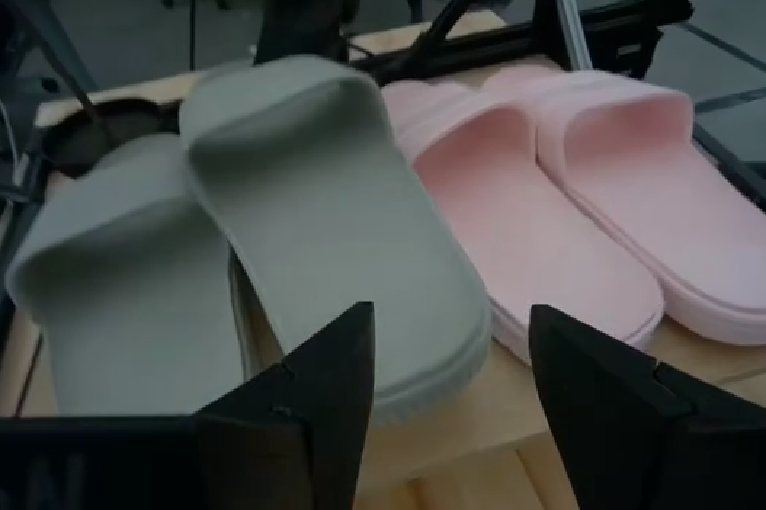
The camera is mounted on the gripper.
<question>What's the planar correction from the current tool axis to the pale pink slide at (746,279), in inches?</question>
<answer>It's 5.7 inches to the right and 1.2 inches down.</answer>
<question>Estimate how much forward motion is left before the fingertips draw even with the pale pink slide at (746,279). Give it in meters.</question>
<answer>Still 0.104 meters.</answer>
